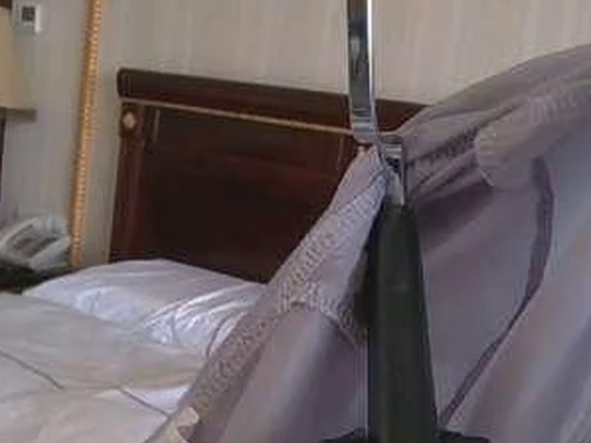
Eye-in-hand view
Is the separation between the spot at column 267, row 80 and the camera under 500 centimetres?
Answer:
yes
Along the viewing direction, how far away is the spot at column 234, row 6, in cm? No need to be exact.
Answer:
Around 223 centimetres.
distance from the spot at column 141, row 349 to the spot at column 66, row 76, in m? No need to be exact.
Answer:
My estimate is 1.36 metres.
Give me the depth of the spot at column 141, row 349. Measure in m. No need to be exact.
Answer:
Depth: 1.51 metres.
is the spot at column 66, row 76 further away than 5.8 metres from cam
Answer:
no
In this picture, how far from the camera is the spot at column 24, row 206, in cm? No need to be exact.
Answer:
The depth is 271 centimetres.
